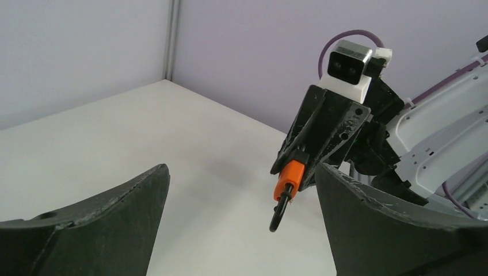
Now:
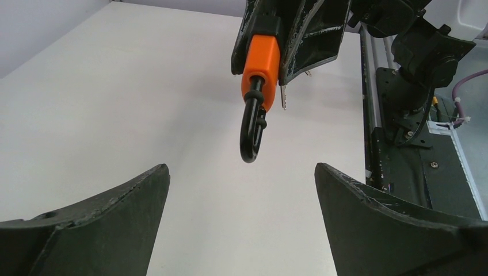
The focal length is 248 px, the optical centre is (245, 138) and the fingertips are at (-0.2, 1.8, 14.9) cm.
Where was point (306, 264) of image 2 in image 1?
out of view
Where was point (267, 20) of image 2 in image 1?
[302, 154]
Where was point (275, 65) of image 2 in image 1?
[300, 180]
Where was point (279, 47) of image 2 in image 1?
[304, 170]
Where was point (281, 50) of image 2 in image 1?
[304, 172]
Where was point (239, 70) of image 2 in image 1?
[274, 172]
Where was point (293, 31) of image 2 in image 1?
[313, 163]
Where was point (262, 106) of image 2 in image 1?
[289, 201]
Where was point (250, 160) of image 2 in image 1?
[272, 233]
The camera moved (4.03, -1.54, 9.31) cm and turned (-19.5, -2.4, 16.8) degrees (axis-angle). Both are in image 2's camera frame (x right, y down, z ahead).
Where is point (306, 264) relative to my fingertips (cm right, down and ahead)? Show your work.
Match in image 1: out of view, so can't triangulate
Depth ≈ 28.4 cm
Right of the camera ≈ 7.0 cm
Down from the camera ≈ 14.6 cm
Offset = (right, down, depth) − fingertips = (7.0, 14.6, 28.4) − (-0.2, 1.8, 14.9) = (7.2, 12.8, 13.5) cm
Would the fingertips close on that exact spot? no
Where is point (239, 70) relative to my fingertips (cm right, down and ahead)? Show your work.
Match in image 1: (274, 172)
Lens distortion: small
With the camera's turn undone = (274, 172) rotated by (19.5, 2.4, -16.8) degrees = (281, 76)
Disparity in x = 281 − 239 = 42 px
Pixels from centre = 281 − 245 = 36 px
Depth = (focal length × move right − pixels from centre × move ahead) ÷ disparity = (248 × 4.03 − 36 × 9.31) ÷ 42 = (999.44 − 335.16) ÷ 42 = 664.28 ÷ 42 = 15.8 cm
Right of the camera = (x − centre x) × depth ÷ focal length = (239 − 245) × 15.8 ÷ 248 = -0.4 cm
Down from the camera = (y − centre y) × depth ÷ focal length = (70 − 138) × 15.8 ÷ 248 = -4.3 cm
Offset = (right, down, depth) − fingertips = (-0.4, -4.3, 15.8) − (-0.2, 1.8, 14.9) = (-0.2, -6.1, 0.9) cm
Would the fingertips close on that exact spot? no
